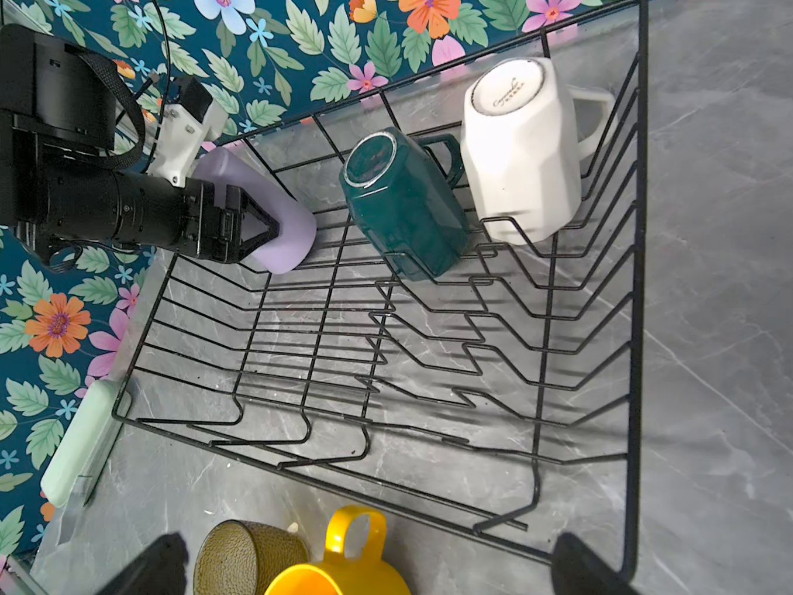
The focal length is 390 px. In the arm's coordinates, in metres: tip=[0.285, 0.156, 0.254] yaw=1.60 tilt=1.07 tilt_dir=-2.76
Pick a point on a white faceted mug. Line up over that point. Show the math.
White faceted mug: pixel (517, 148)
Where the gripper would land: (498, 553)
Error right in the picture ≈ 0.053 m
Error up in the picture ≈ 0.217 m
Picture right, in the arm's axes = (cos(yaw), sin(yaw)) = (cos(1.60), sin(1.60)) = (-0.029, 1.000)
Picture up, in the arm's axes = (-sin(yaw), cos(yaw)) = (-1.000, -0.029)
Move = error right × picture right + error up × picture up = 0.053 × (-0.029, 1.000) + 0.217 × (-1.000, -0.029) = (-0.219, 0.047) m
Target = tip + move = (0.285, 0.156) + (-0.219, 0.047) = (0.066, 0.203) m
Distance to move = √((-0.219)² + 0.047²) = 0.224 m
Already lined up (within 0.02 m)? 0.224 ≥ 0.02, so no
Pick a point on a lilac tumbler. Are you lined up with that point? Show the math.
Lilac tumbler: pixel (292, 233)
Where the gripper would land: (498, 553)
Error right in the picture ≈ -0.193 m
Error up in the picture ≈ 0.308 m
Picture right, in the arm's axes = (cos(yaw), sin(yaw)) = (cos(1.60), sin(1.60)) = (-0.029, 1.000)
Picture up, in the arm's axes = (-sin(yaw), cos(yaw)) = (-1.000, -0.029)
Move = error right × picture right + error up × picture up = -0.193 × (-0.029, 1.000) + 0.308 × (-1.000, -0.029) = (-0.302, -0.202) m
Target = tip + move = (0.285, 0.156) + (-0.302, -0.202) = (-0.017, -0.046) m
Distance to move = √((-0.302)² + (-0.202)²) = 0.363 m
Lined up (within 0.02 m)? 0.363 ≥ 0.02, so no
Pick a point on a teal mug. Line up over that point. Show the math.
Teal mug: pixel (402, 202)
Where the gripper would land: (498, 553)
Error right in the picture ≈ -0.031 m
Error up in the picture ≈ 0.219 m
Picture right, in the arm's axes = (cos(yaw), sin(yaw)) = (cos(1.60), sin(1.60)) = (-0.029, 1.000)
Picture up, in the arm's axes = (-sin(yaw), cos(yaw)) = (-1.000, -0.029)
Move = error right × picture right + error up × picture up = -0.031 × (-0.029, 1.000) + 0.219 × (-1.000, -0.029) = (-0.218, -0.037) m
Target = tip + move = (0.285, 0.156) + (-0.218, -0.037) = (0.067, 0.119) m
Distance to move = √((-0.218)² + (-0.037)²) = 0.221 m
Already lined up (within 0.02 m)? 0.221 ≥ 0.02, so no
